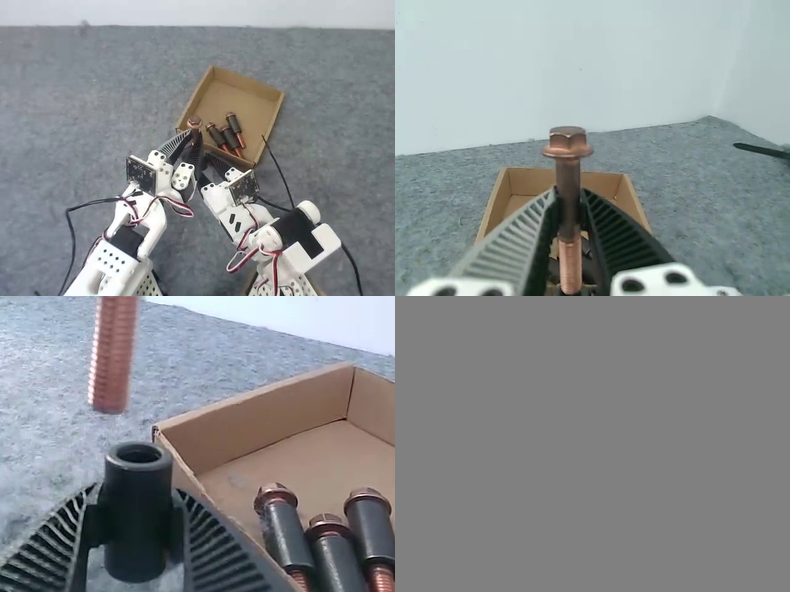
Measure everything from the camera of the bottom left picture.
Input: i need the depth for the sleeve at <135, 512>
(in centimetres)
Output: 11.7
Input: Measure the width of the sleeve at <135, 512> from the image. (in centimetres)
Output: 1.9
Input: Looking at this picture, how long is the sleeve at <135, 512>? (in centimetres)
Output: 4.1
